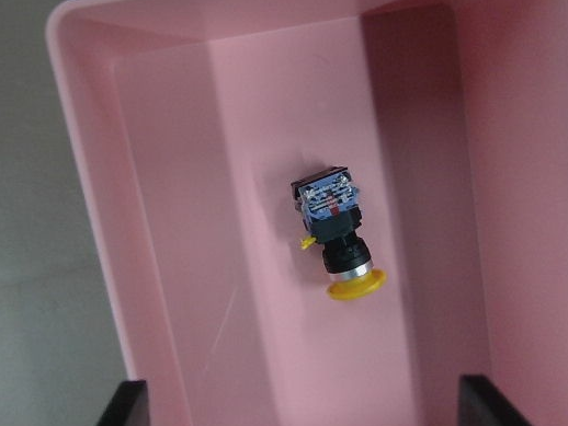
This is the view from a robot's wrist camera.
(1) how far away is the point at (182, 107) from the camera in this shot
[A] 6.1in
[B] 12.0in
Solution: B
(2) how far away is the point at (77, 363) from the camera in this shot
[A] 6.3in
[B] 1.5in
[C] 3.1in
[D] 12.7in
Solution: D
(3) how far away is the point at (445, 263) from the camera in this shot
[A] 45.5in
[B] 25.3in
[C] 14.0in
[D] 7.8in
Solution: C
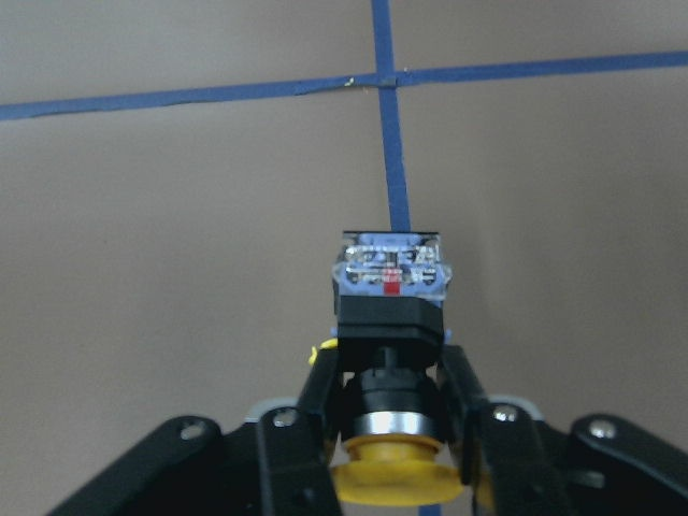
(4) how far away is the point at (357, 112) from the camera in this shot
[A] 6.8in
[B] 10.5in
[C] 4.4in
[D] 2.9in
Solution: B
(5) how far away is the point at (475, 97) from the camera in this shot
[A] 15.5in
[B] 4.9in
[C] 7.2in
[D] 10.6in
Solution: D
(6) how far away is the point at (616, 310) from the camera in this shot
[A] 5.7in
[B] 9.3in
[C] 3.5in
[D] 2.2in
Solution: B
